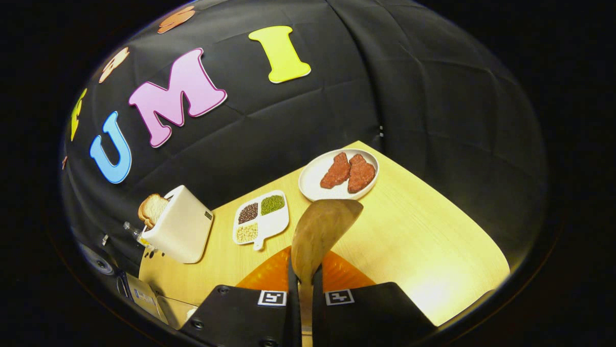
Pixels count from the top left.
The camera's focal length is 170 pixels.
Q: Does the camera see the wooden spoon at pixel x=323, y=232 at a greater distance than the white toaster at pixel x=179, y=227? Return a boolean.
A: False
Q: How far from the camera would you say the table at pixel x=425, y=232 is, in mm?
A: Its depth is about 197 mm.
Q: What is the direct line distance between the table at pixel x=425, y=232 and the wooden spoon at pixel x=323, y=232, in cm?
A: Best guess: 21.7 cm.
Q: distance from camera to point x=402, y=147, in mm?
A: 689 mm, roughly.
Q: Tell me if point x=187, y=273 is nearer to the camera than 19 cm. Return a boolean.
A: False
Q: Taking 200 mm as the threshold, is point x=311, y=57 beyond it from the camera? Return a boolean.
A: True
